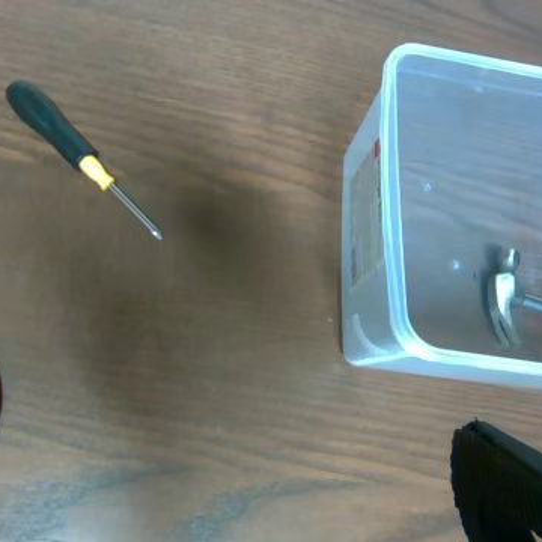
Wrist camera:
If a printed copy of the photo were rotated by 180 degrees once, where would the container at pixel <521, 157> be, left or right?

Left.

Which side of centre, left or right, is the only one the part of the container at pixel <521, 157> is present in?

Right.

